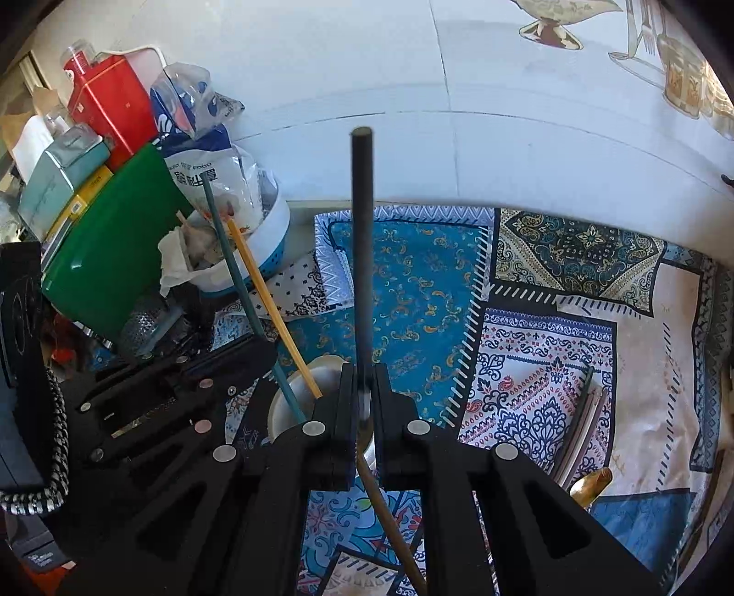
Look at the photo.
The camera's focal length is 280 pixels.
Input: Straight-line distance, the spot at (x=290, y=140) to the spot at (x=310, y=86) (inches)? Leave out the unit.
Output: 3.5
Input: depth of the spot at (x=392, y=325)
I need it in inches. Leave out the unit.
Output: 12.3
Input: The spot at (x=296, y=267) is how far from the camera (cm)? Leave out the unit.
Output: 38.3
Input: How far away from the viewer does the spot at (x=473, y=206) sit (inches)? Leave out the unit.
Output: 12.1
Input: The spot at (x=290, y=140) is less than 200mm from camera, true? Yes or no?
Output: no
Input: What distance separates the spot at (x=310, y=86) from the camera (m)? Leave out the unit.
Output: 0.233
